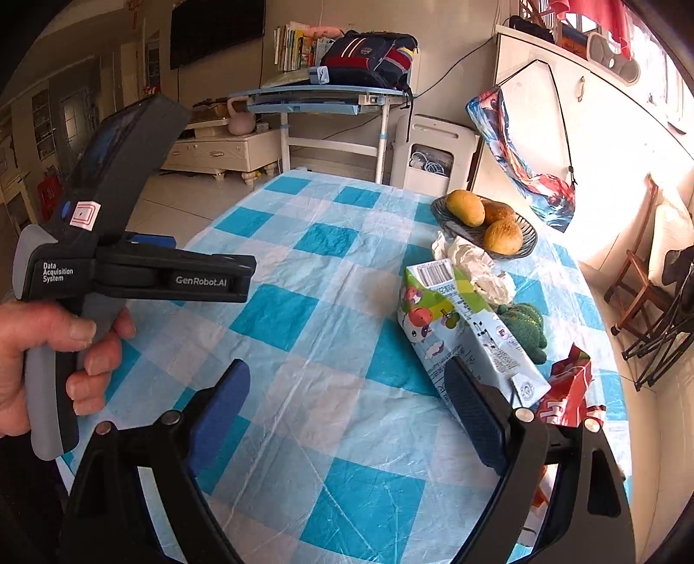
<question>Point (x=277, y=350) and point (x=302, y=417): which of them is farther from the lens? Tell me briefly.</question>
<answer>The more distant is point (x=277, y=350).</answer>
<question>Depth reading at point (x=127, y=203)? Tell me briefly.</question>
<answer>Close to 8.5 centimetres.</answer>
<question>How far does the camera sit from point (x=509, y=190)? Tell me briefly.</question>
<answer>Depth: 93.7 centimetres.</answer>
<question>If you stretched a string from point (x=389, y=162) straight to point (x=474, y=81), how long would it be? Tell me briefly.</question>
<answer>My estimate is 63.6 centimetres.</answer>
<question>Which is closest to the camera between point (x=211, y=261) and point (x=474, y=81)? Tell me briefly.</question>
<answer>Pretty sure it's point (x=211, y=261).</answer>
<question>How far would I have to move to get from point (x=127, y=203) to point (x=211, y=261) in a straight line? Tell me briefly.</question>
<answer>Approximately 5.4 centimetres.</answer>
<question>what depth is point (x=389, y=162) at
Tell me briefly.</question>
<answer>Close to 121.4 centimetres.</answer>
